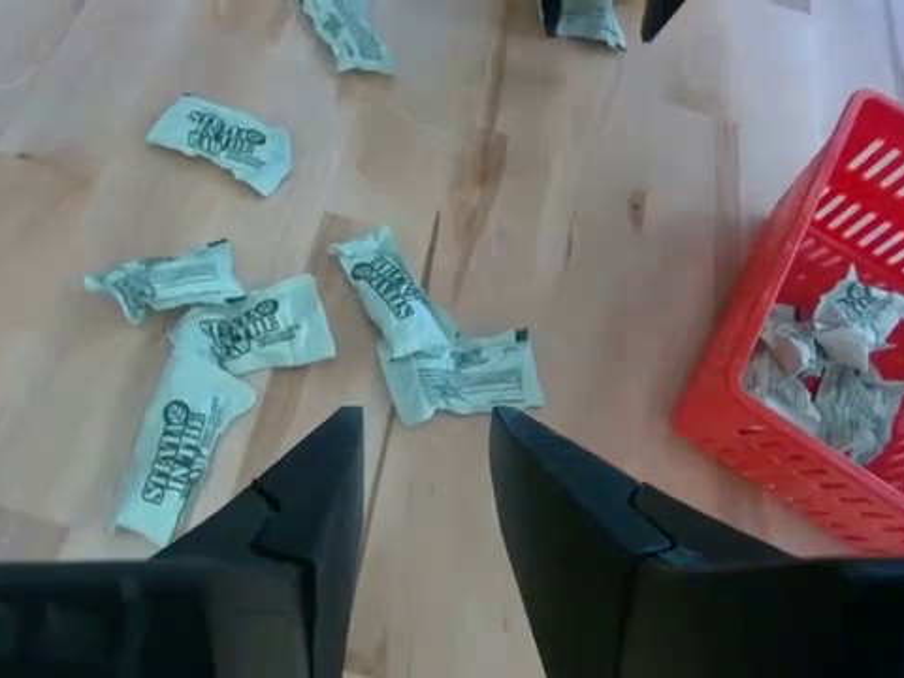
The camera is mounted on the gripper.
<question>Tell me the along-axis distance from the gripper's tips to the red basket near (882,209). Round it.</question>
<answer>0.15 meters</answer>
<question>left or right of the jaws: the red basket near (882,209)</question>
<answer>right</answer>
